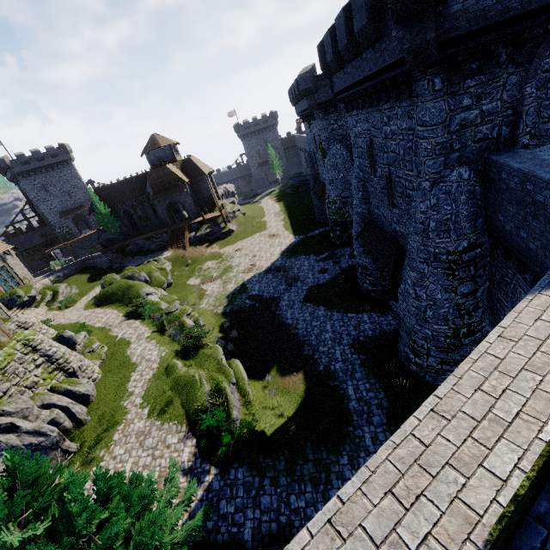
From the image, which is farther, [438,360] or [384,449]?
[438,360]

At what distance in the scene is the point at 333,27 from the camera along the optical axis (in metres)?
13.7

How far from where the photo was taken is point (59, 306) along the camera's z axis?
31.5 m

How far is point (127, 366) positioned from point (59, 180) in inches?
2213

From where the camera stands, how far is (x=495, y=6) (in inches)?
313

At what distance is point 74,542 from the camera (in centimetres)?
518

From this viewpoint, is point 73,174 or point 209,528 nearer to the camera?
point 209,528

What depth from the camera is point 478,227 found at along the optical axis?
10.9 meters

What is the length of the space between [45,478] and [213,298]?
75.3 feet

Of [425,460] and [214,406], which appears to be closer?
[425,460]

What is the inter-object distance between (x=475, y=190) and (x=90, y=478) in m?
20.8

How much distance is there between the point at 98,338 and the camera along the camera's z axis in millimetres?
22562

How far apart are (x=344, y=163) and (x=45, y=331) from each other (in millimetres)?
29612

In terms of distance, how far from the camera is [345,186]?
95.2 feet

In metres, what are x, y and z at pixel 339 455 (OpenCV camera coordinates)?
(2.96, 8.26, 12.55)

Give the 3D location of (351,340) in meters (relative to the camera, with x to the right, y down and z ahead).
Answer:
(5.15, 4.40, 18.42)

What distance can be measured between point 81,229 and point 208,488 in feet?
239

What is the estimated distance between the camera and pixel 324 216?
38625mm

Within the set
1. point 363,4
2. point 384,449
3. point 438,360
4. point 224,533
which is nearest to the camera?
point 384,449

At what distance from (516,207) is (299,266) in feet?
70.9

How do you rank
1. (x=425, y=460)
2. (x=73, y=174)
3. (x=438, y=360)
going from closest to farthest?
(x=425, y=460) < (x=438, y=360) < (x=73, y=174)

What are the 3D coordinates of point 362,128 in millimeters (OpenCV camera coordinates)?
(5038, -8463, 15883)

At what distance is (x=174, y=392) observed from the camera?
51.8 feet
